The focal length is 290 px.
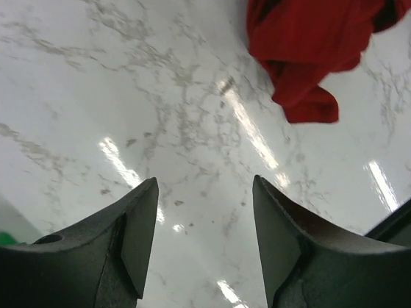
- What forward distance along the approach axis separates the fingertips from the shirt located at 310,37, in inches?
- Estimated 6.6 inches.
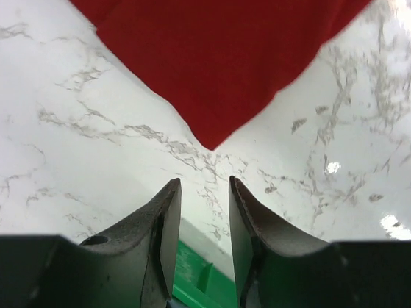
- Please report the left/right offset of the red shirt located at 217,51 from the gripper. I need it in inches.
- It comes to 0.4 inches to the right.
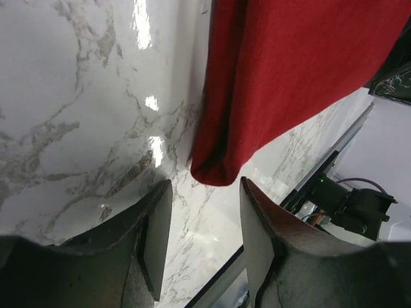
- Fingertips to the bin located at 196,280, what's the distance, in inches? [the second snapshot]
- Around 6.1 inches to the bin located at 196,280.
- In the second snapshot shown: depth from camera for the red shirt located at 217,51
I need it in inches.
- 8.1 inches or so.
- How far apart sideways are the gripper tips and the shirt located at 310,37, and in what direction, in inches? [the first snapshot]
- About 3.8 inches to the right.
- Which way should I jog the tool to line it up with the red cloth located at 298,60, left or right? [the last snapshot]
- Right, I think.
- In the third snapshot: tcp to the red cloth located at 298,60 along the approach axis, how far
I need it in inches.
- About 2.0 inches along the axis.
